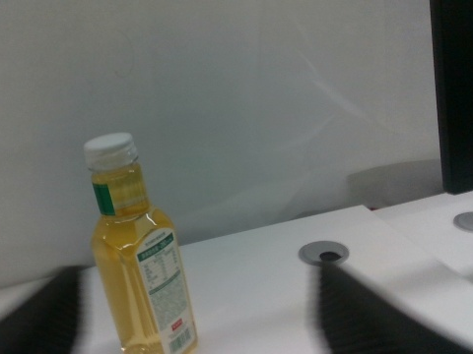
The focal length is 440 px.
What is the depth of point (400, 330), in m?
0.081
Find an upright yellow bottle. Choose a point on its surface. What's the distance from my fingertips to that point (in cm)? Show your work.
Where the fingertips would meet: at (207, 299), depth ≈ 11.9 cm
Upright yellow bottle: at (139, 269), depth ≈ 34.6 cm
Forward = object depth - fingertip depth = 34.6 - 11.9 = 22.7 cm
Right of the fingertips ≈ -3.8 cm
Down from the fingertips ≈ 3.8 cm
Distance = sqrt(forward^2 + right^2 + down^2) = sqrt(22.7^2 + (-3.8)^2 + 3.8^2) = 23.3 cm
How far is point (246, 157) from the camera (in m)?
0.609
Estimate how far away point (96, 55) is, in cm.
52.5
